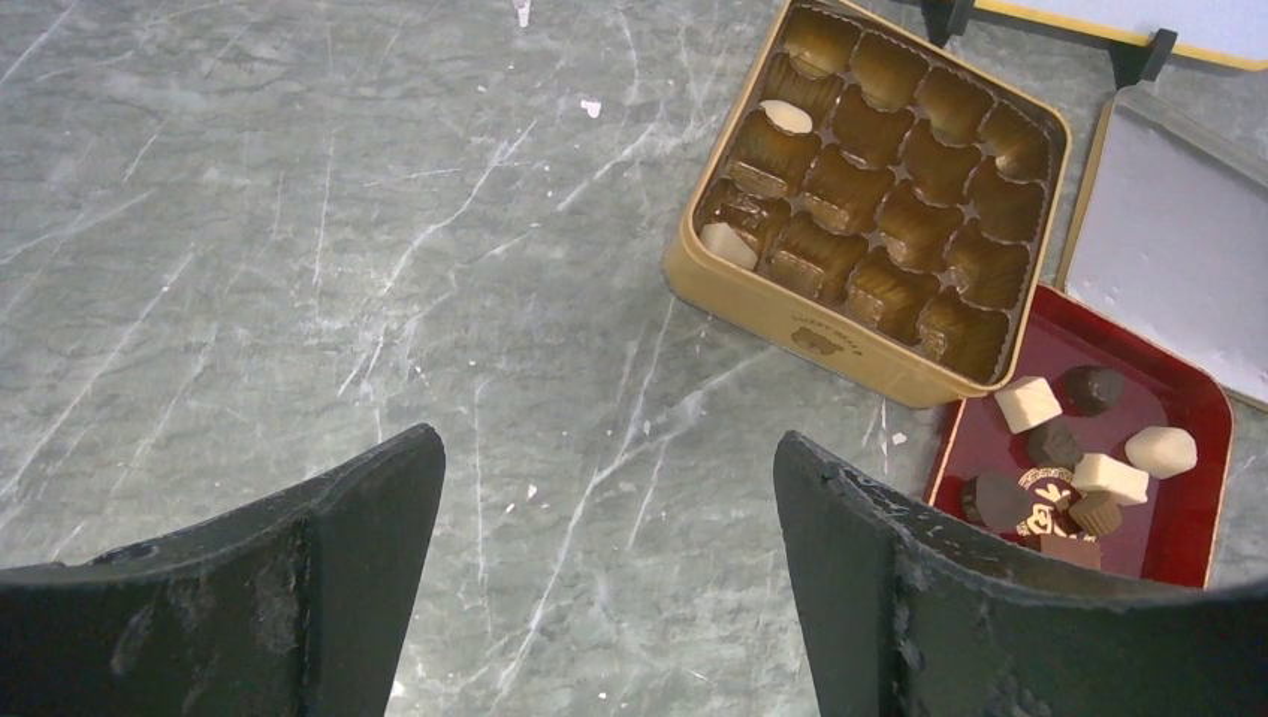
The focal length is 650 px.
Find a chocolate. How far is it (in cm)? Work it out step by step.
Position in the image: (1111, 475)
Edge pixels: (1076, 467), (1147, 489)
Apparent size = √((1147 - 1076)² + (489 - 467)²) = 74 px
Actual size ≈ 3.9 cm
Distance = focal length × actual size / apparent size = 650 × 3.9 / 74 = 34.3 cm
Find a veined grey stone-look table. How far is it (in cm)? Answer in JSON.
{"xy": [299, 223], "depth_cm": 33.2}
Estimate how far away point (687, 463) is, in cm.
33.8
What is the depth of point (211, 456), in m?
0.299
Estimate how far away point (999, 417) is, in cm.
37.7
